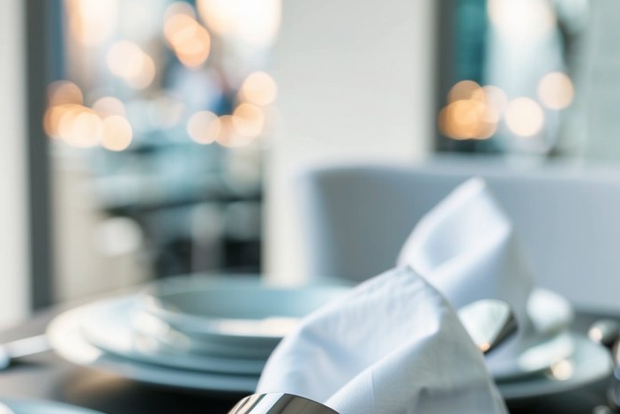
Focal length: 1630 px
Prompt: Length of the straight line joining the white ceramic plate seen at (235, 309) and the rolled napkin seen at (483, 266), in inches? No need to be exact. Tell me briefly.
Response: roughly 6 inches

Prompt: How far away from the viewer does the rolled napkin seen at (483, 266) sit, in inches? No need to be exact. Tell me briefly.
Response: 31 inches from the camera.

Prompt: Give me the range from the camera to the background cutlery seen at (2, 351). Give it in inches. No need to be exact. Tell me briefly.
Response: The depth is 33 inches.

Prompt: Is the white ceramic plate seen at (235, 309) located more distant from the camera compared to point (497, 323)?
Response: Yes.

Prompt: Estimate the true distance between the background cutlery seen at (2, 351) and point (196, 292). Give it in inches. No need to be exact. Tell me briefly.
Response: roughly 4 inches

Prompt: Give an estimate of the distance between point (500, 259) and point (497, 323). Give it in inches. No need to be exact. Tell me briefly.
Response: About 3 inches.

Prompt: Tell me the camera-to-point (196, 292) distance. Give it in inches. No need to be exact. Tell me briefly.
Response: I'd estimate 35 inches.

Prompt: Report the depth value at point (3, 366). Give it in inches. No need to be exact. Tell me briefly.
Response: I'd estimate 33 inches.

